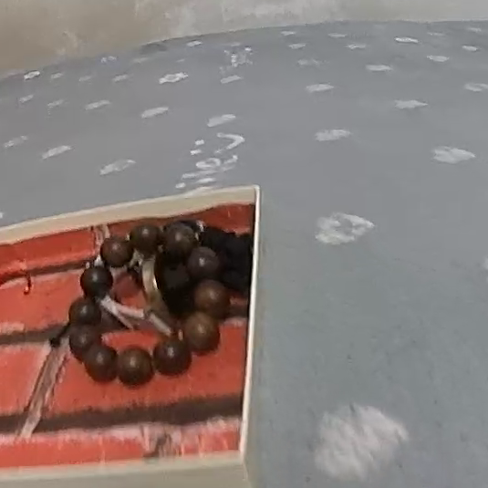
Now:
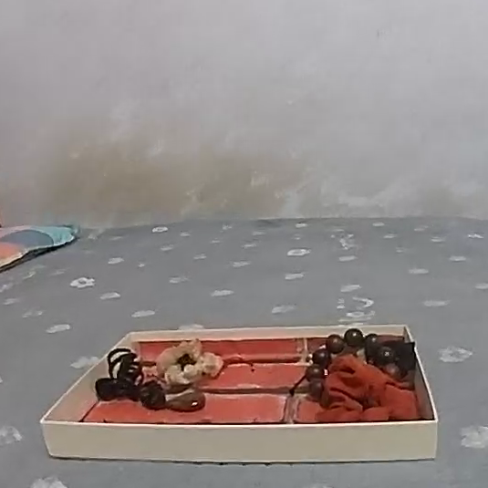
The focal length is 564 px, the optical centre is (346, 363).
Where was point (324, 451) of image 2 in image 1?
out of view
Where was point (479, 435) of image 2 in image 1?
[356, 436]
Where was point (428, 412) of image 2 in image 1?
[248, 398]
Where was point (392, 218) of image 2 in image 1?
[306, 26]
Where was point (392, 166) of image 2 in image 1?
out of view
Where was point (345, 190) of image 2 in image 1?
out of view
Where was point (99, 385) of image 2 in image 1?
out of view
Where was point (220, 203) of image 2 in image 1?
[101, 34]
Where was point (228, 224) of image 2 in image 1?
[108, 57]
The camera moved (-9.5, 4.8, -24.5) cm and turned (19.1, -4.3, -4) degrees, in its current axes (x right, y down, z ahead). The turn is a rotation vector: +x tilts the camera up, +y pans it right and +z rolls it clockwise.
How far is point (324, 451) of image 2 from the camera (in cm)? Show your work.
Same point in image 1: out of view, so can't triangulate
Estimated depth ≈ 42.4 cm
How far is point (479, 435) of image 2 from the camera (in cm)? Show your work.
Same point in image 1: (356, 436)
Lens distortion: small
Without the rotation = (356, 436) rotated by (-19.1, 4.3, 4) degrees = (389, 647)
Parallax in y = 647 - 435 = 212 px
Pixels from centre = 647 - 363 = 284 px
Depth = (focal length × move down - pixels from centre × move ahead) / parallax = (564 × 4.8 - 284 × (-24.5)) / 212 = (2707.2 - (-6958)) / 212 = 9665.2 / 212 = 45.6 cm
